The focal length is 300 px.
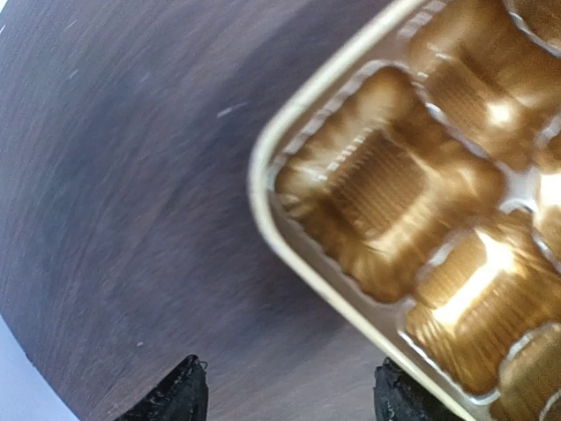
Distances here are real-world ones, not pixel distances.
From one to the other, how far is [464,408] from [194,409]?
0.129 m

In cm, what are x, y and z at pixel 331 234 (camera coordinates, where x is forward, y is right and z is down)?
(11.6, 2.0, 0.9)

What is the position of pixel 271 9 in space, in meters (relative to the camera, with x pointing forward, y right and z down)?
(0.112, -0.005, -0.089)

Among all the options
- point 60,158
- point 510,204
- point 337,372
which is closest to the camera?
point 510,204

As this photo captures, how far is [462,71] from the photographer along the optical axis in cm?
9.5

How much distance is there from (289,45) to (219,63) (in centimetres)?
3.2

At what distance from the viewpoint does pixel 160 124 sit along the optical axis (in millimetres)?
127

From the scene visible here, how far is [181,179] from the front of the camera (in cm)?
12.7

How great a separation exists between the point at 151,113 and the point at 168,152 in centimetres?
2.2

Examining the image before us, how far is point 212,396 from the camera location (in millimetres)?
138

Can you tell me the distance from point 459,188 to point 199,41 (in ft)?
0.421

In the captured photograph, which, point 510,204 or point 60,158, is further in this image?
point 60,158

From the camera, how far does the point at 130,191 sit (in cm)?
13.4

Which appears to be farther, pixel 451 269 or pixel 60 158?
pixel 60 158

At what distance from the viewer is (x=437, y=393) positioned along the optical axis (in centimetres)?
11.0

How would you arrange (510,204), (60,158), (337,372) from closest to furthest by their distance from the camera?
(510,204) < (337,372) < (60,158)

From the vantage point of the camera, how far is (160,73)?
125 millimetres

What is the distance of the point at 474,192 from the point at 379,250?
45mm

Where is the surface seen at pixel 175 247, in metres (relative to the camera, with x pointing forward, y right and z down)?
(0.131, -0.049, 0.017)

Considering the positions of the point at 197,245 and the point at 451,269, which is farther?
the point at 197,245

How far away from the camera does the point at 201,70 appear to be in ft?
0.396

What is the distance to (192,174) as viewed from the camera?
126 mm

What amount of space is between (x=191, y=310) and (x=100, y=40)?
0.158 meters
